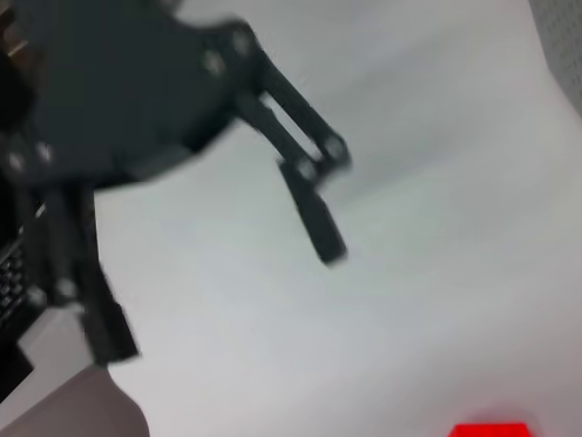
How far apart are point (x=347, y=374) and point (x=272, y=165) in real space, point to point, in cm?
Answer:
Around 17.2 cm
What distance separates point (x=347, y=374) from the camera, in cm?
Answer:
Around 36.4 cm
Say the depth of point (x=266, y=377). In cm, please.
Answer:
Around 38.5 cm
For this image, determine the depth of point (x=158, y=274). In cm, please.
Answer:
Around 47.2 cm
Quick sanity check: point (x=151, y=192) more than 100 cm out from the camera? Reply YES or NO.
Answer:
NO
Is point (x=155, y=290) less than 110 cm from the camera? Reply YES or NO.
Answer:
YES
